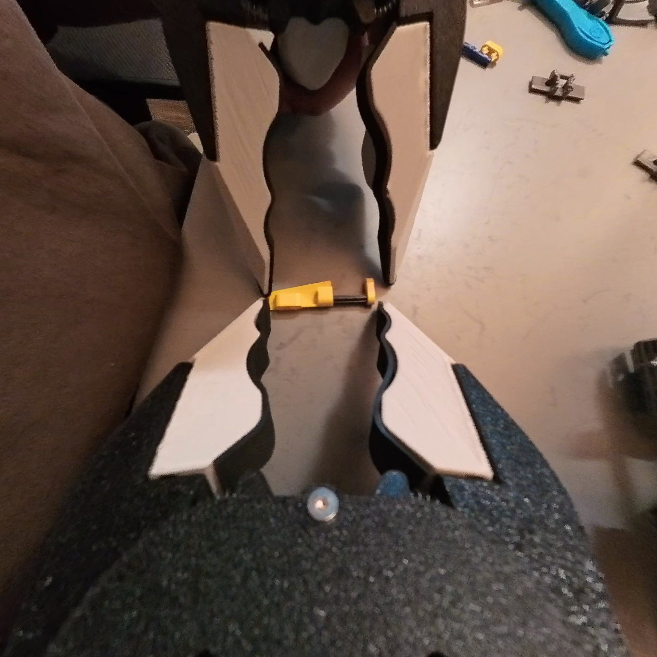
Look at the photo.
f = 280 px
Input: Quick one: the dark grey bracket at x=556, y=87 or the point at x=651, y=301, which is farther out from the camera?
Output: That would be the dark grey bracket at x=556, y=87.
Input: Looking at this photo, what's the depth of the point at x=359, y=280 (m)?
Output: Close to 0.162 m.
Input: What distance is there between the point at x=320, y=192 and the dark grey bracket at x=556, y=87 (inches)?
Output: Approximately 7.3 in.
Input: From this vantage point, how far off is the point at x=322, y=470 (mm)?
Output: Estimated at 137 mm.
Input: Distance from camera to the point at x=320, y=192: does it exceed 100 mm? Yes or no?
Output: Yes.
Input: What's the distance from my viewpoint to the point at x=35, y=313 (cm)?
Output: 10.1 cm.
